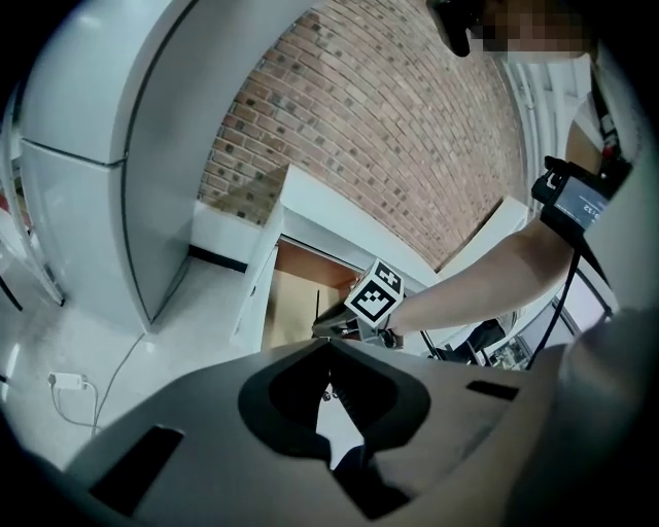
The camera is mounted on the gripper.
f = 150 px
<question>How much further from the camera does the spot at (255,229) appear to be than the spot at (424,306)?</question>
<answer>It's 63.1 centimetres farther away.</answer>
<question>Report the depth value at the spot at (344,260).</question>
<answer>Estimated at 43.2 centimetres.</answer>
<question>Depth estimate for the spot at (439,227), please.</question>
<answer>About 118.8 centimetres from the camera.</answer>
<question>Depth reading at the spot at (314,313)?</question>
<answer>46.5 centimetres, roughly.</answer>
